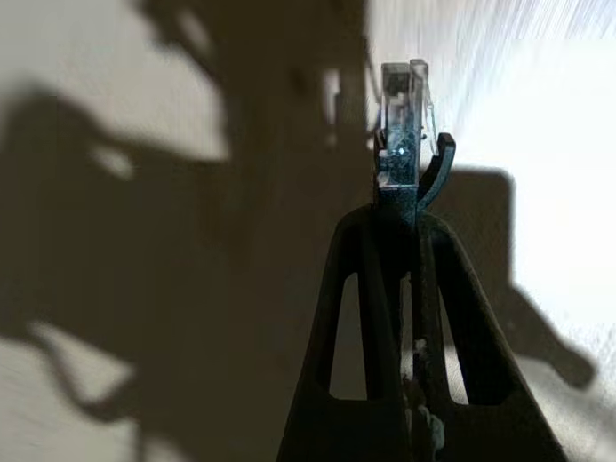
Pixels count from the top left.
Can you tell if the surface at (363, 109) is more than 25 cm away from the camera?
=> no
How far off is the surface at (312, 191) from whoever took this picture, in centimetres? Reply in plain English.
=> Around 20.1 cm.
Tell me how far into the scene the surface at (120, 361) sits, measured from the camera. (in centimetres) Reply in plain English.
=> Its depth is about 23.8 cm.
